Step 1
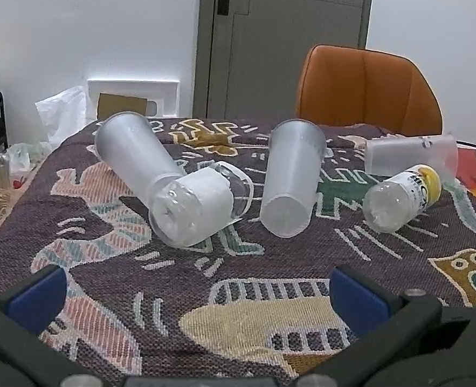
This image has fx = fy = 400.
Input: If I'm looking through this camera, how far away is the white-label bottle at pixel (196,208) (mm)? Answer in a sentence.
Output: The distance between the lens and the white-label bottle at pixel (196,208) is 392 millimeters.
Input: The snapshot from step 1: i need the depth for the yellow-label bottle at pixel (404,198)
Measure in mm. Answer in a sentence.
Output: The yellow-label bottle at pixel (404,198) is at a depth of 457 millimeters.
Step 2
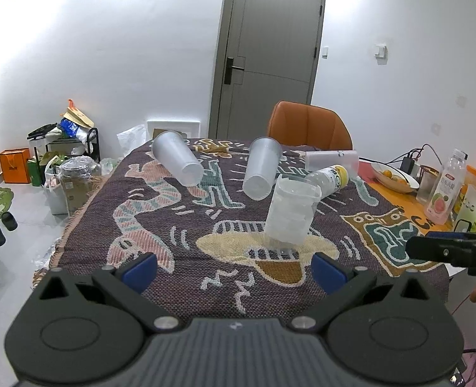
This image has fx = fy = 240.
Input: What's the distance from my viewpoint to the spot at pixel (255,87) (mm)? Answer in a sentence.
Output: The range from the camera to the spot at pixel (255,87) is 1841 millimeters.
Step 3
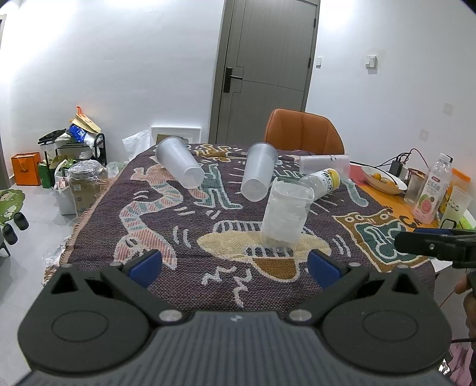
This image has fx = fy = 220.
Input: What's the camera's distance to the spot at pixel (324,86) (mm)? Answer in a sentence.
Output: The estimated depth of the spot at pixel (324,86) from the camera is 1603 millimeters.
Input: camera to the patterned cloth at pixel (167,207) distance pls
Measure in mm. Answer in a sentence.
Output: The distance from the camera to the patterned cloth at pixel (167,207) is 402 millimeters.
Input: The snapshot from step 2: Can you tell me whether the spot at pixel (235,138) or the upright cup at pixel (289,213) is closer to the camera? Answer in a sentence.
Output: Between the spot at pixel (235,138) and the upright cup at pixel (289,213), the one more in the foreground is the upright cup at pixel (289,213).
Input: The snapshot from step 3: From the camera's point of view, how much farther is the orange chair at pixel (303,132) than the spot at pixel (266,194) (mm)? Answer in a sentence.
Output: Taking the spot at pixel (266,194) as the reference, the orange chair at pixel (303,132) is farther away by 650 millimeters.
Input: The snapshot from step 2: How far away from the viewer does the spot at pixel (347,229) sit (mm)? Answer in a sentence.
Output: The spot at pixel (347,229) is at a depth of 405 millimeters.
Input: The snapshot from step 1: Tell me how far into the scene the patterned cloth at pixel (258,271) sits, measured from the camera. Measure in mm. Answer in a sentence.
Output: The scene depth at the patterned cloth at pixel (258,271) is 393 millimeters.
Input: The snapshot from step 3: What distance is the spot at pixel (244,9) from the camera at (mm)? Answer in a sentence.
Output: The camera's distance to the spot at pixel (244,9) comes out to 1407 millimeters.
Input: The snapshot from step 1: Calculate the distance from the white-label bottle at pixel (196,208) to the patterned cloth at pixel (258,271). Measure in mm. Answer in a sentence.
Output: distance from the white-label bottle at pixel (196,208) to the patterned cloth at pixel (258,271) is roughly 87 millimeters
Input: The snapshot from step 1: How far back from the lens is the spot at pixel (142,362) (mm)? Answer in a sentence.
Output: The distance between the lens and the spot at pixel (142,362) is 273 millimeters.
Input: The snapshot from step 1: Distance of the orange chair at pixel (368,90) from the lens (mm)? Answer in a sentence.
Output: The range from the camera to the orange chair at pixel (368,90) is 1095 millimeters.
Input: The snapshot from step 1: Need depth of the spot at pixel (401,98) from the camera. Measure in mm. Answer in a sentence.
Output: The camera sees the spot at pixel (401,98) at a depth of 1090 millimeters.
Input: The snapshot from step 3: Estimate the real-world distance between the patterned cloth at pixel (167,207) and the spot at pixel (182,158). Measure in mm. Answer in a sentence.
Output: The 3D distance between the patterned cloth at pixel (167,207) and the spot at pixel (182,158) comes to 127 millimeters.
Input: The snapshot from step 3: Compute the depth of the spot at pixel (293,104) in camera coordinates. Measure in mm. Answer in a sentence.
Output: The spot at pixel (293,104) sits 1922 millimeters from the camera.
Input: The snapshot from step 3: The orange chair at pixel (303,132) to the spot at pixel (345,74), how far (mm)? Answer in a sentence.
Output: From the orange chair at pixel (303,132) to the spot at pixel (345,74) it is 750 millimeters.
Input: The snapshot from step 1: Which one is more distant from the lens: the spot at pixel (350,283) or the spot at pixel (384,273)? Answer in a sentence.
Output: Comparing how far the spot at pixel (350,283) and the spot at pixel (384,273) are from the camera, the farther is the spot at pixel (384,273).
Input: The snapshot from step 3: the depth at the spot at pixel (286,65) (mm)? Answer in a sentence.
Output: The spot at pixel (286,65) appears at a camera distance of 1721 millimeters.
